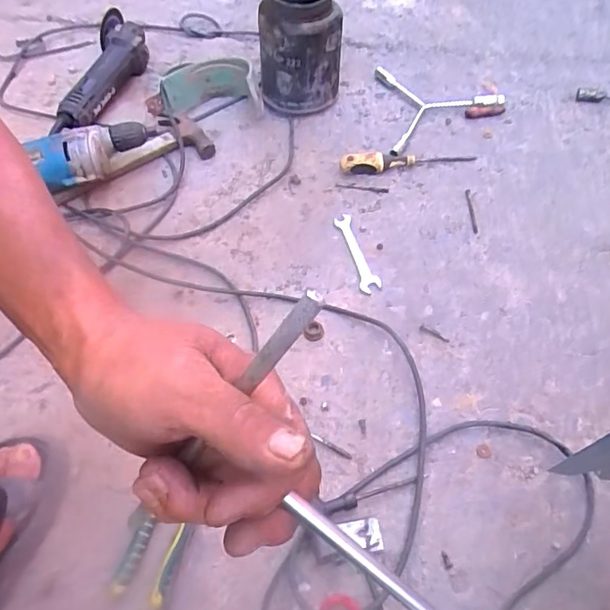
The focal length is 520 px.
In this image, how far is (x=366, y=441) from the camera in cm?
58.6

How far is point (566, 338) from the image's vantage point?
0.648 m

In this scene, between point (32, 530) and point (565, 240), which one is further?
point (565, 240)

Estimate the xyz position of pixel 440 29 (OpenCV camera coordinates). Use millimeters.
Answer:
(282, -573, 1081)

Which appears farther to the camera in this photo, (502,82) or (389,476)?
(502,82)

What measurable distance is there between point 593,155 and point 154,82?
32.24 inches

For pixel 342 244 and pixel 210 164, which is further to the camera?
pixel 210 164

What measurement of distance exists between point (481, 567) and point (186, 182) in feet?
2.207

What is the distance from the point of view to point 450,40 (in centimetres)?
106.2

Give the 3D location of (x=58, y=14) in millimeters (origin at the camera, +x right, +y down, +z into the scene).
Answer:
(-561, -660, 1181)

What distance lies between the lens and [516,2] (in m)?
1.120

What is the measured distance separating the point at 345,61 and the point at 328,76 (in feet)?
0.564

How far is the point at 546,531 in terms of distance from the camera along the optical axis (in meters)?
0.524

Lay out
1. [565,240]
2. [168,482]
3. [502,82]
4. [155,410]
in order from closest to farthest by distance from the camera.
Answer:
[155,410], [168,482], [565,240], [502,82]

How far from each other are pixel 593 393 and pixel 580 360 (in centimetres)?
4.4

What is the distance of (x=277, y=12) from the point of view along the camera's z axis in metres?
0.841

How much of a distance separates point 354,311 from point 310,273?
8.8 centimetres

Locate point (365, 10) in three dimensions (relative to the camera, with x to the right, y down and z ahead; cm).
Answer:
(13.0, -63.7, 112.5)

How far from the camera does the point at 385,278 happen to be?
2.353 feet

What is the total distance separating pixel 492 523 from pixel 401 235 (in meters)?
0.405

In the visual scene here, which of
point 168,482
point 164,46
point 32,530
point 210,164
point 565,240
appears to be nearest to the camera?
point 168,482

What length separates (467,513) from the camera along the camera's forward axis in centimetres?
53.8

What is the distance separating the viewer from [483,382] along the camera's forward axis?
2.034ft
